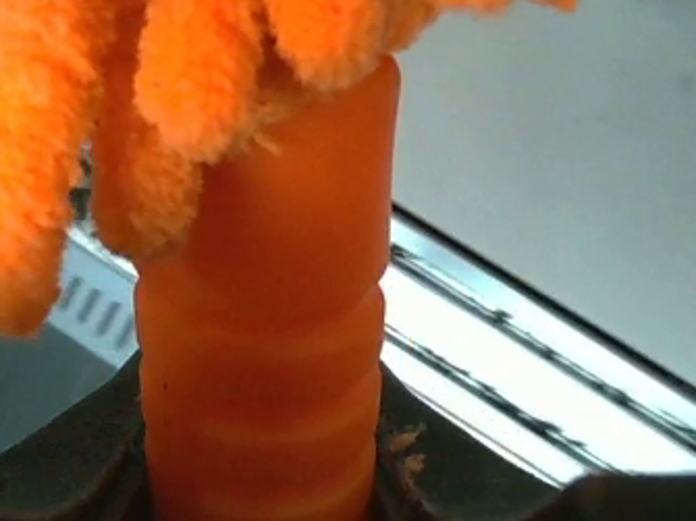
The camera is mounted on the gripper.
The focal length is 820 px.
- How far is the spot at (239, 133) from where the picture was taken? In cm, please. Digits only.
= 5.9
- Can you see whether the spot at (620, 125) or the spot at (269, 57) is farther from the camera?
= spot at (620, 125)
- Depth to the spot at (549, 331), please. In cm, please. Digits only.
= 36.0
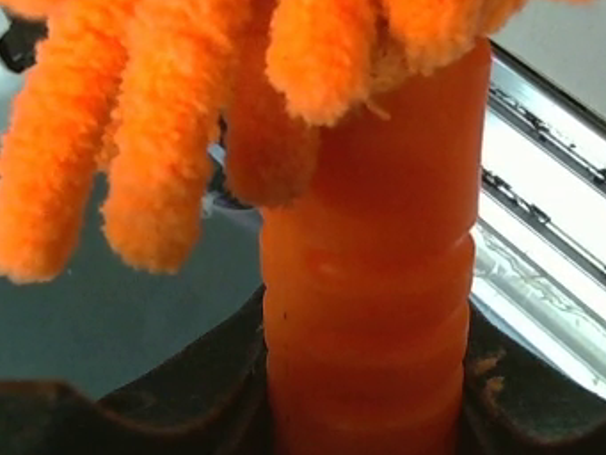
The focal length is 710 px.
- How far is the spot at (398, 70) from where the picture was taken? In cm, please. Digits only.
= 6.0
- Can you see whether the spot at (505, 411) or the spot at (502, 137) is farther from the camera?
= spot at (502, 137)
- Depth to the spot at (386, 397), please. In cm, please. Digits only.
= 8.1
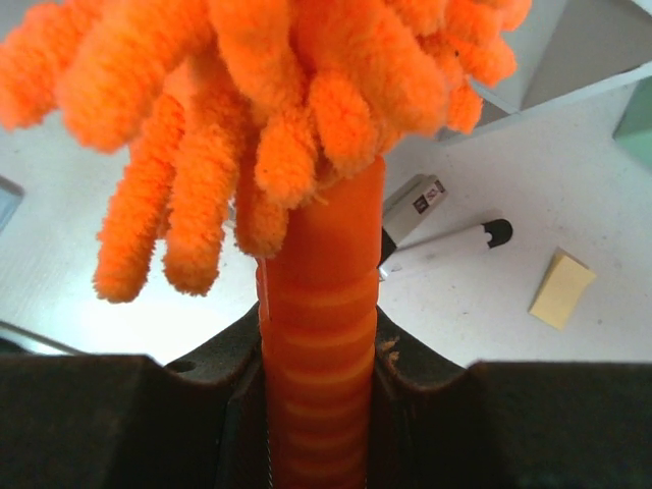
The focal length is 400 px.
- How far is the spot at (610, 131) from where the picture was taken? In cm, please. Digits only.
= 46.2
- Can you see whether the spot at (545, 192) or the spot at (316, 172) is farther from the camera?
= spot at (545, 192)
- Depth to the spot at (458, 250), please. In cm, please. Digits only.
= 41.6
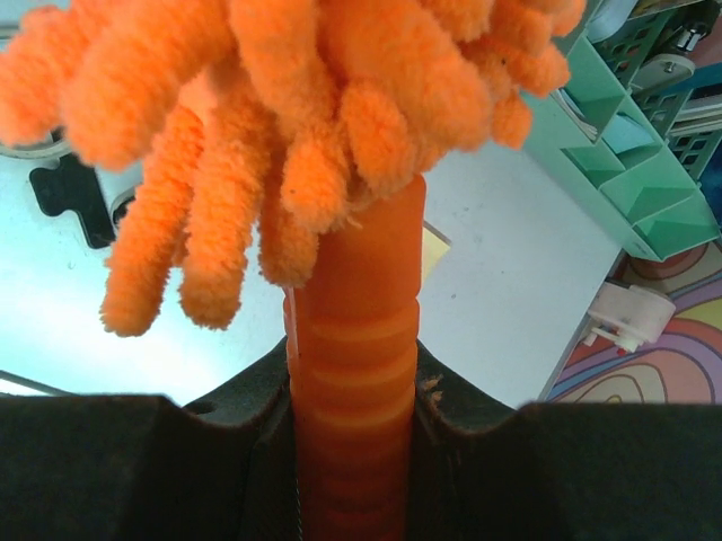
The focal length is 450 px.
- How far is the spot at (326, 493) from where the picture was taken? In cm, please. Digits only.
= 9.0
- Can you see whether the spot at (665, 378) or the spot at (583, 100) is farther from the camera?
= spot at (665, 378)
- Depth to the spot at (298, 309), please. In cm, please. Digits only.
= 8.0
